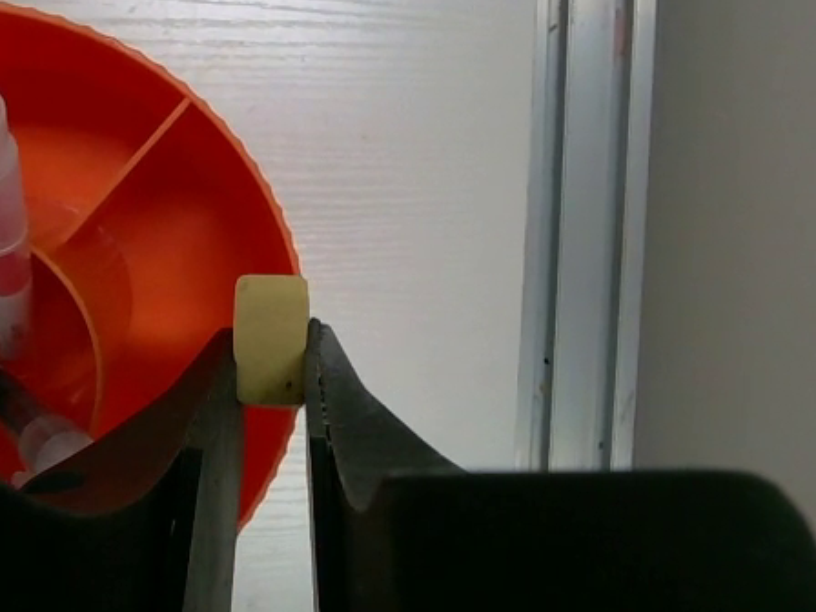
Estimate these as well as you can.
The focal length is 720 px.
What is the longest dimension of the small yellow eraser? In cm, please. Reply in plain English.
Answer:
Taking its longest dimension, the small yellow eraser measures about 2.3 centimeters.
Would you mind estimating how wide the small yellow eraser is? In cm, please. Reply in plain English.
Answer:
The small yellow eraser is roughly 1.3 centimeters across.
